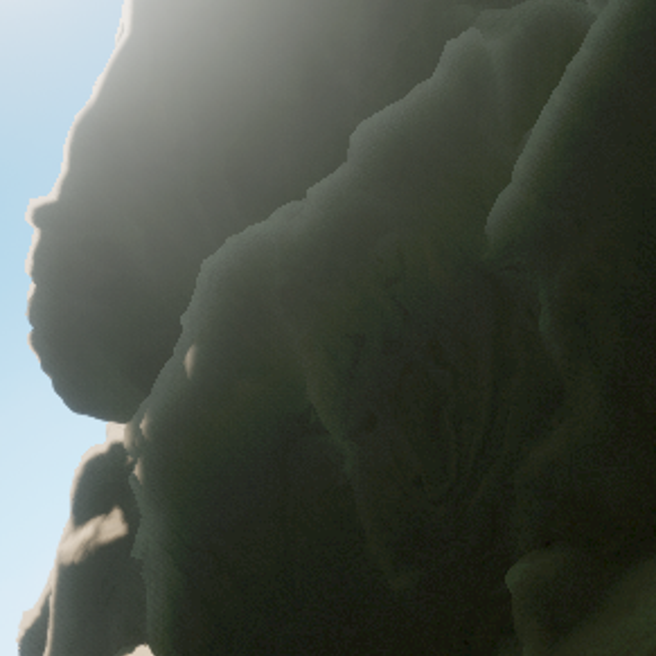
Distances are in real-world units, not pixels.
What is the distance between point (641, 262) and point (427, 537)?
9.31m

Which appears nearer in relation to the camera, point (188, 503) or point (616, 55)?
point (616, 55)

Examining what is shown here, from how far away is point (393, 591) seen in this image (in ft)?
73.8

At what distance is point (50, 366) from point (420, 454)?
37933 mm

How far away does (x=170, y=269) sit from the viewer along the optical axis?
43435 mm

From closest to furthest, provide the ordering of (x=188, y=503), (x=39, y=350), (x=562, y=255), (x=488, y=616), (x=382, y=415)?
(x=562, y=255) → (x=382, y=415) → (x=188, y=503) → (x=488, y=616) → (x=39, y=350)

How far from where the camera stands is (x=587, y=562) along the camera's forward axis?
1795cm

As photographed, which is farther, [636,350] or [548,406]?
[548,406]

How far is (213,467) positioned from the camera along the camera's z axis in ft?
71.4

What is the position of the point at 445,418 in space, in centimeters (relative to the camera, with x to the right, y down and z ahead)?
(305, 231, 1982)

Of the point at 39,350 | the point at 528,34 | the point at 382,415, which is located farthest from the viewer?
the point at 39,350

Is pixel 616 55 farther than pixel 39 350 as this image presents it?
No

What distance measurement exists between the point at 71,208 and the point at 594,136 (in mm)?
36120

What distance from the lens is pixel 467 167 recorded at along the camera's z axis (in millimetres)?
23903

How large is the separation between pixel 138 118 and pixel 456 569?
29612 mm

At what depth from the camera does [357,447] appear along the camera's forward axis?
20.4 meters

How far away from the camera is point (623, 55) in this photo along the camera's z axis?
17.3 meters

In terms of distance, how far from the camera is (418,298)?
2054cm

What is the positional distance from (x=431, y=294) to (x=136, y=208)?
26256mm

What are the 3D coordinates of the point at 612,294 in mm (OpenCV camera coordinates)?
(6637, -893, 17522)

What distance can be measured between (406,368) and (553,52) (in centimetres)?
1721

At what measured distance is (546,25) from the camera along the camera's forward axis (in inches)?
1155

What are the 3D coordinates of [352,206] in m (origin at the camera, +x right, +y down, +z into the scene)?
(0.68, -3.77, 21.65)
